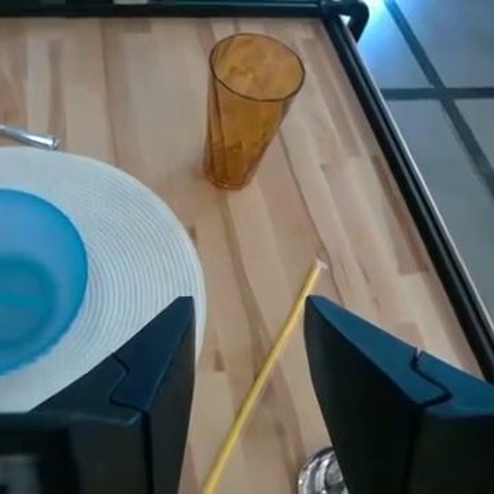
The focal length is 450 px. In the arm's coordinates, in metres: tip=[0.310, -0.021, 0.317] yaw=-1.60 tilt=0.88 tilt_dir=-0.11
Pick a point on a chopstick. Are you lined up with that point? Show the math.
Chopstick: pixel (261, 378)
Where the gripper would land if it went straight down: (191, 449)
Offset right in the image ~ 0.065 m
Offset up in the image ~ 0.065 m
Image right, in the arm's axes = (cos(yaw), sin(yaw)) = (cos(-1.60), sin(-1.60)) = (-0.029, -1.000)
Image up, in the arm's axes = (-sin(yaw), cos(yaw)) = (1.000, -0.029)
Move = offset right * image right + offset up * image up = 0.065 * (-0.029, -1.000) + 0.065 * (1.000, -0.029) = (0.063, -0.067) m
Target = tip + move = (0.310, -0.021) + (0.063, -0.067) = (0.373, -0.088) m
Length of the move = sqrt(0.063**2 + (-0.067)**2) = 0.092 m
Lined up (within 0.02 m)? 0.092 >= 0.02, so no
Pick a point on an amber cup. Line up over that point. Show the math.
Amber cup: pixel (250, 107)
Where the gripper would land if it went straight down: (191, 449)
Offset right in the image ~ 0.036 m
Offset up in the image ~ 0.270 m
Image right, in the arm's axes = (cos(yaw), sin(yaw)) = (cos(-1.60), sin(-1.60)) = (-0.029, -1.000)
Image up, in the arm's axes = (-sin(yaw), cos(yaw)) = (1.000, -0.029)
Move = offset right * image right + offset up * image up = 0.036 * (-0.029, -1.000) + 0.270 * (1.000, -0.029) = (0.269, -0.044) m
Target = tip + move = (0.310, -0.021) + (0.269, -0.044) = (0.579, -0.065) m
Length of the move = sqrt(0.269**2 + (-0.044)**2) = 0.273 m
Lined up already (within 0.02 m)? 0.273 >= 0.02, so no
